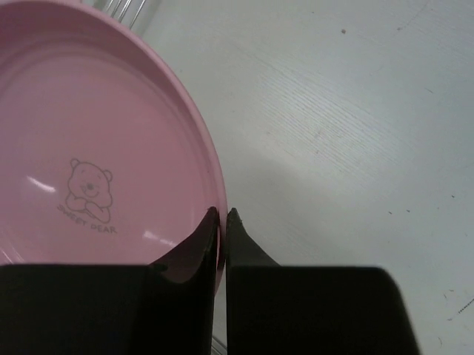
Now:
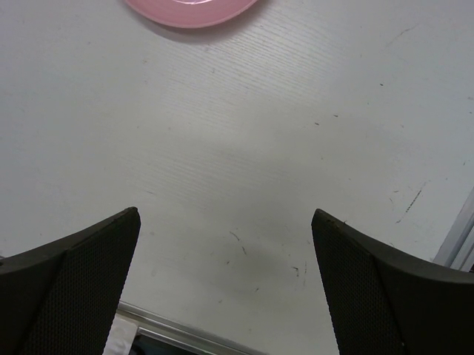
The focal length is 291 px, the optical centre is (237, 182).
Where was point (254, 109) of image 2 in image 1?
[341, 188]
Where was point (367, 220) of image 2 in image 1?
[419, 308]
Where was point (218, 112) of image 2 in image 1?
[312, 183]
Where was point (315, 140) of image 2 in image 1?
[385, 226]
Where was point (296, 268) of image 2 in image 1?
hidden
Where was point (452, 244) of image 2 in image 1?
out of view
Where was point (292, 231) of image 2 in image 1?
hidden
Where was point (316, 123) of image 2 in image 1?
[390, 212]
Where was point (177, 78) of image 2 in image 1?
[289, 150]
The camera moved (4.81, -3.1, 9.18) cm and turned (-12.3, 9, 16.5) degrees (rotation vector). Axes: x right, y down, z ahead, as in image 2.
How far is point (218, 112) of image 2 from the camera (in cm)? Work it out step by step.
Same point in image 1: (312, 183)
Lens distortion: small
With the camera's turn undone = (312, 183) rotated by (12.3, -9, -16.5) degrees = (255, 106)
Parallax in x = 255 − 218 = 37 px
Pixels from centre = 255 − 237 = 18 px
Depth = (focal length × move right − pixels from centre × move ahead) ÷ parallax = (291 × 4.81 − 18 × 9.18) ÷ 37 = (1399.71 − 165.24) ÷ 37 = 1234.47 ÷ 37 = 33.4 cm
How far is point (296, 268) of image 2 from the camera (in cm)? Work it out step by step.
Same point in image 1: hidden, so can't triangulate
Estimated depth ≈ 35.7 cm
